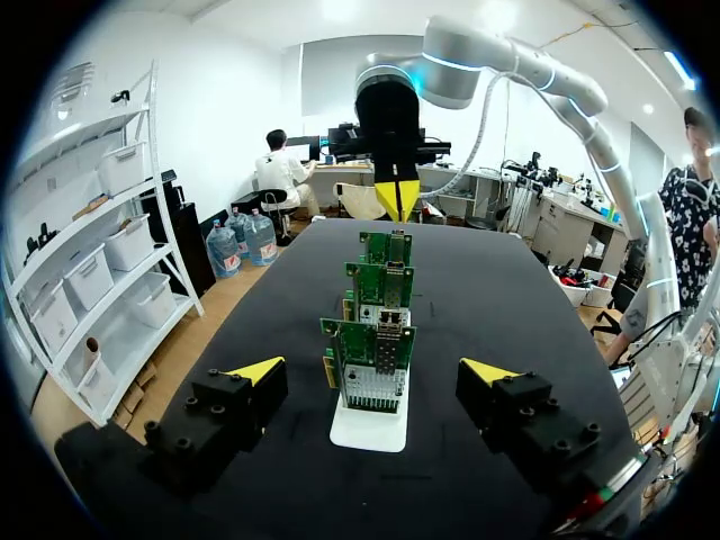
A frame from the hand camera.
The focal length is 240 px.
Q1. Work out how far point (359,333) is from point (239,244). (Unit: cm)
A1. About 213.1 centimetres

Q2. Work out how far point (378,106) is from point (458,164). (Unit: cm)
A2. About 281.3 centimetres

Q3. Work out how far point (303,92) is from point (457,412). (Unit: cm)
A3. About 358.4 centimetres

